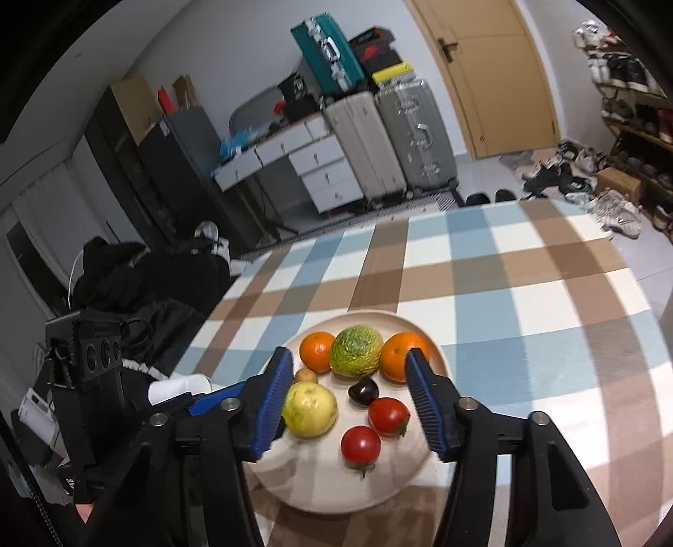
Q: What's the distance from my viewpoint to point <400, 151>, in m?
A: 1.50 m
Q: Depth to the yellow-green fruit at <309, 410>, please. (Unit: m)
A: 0.19 m
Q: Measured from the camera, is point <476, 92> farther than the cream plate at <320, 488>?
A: yes
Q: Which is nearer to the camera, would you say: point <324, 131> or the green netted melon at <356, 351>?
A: the green netted melon at <356, 351>
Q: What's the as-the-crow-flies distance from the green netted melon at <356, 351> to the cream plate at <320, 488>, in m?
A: 0.13 m
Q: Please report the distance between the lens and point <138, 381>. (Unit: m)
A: 0.54 m
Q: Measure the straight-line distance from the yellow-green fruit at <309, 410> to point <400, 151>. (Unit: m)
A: 1.70 m
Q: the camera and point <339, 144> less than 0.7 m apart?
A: no
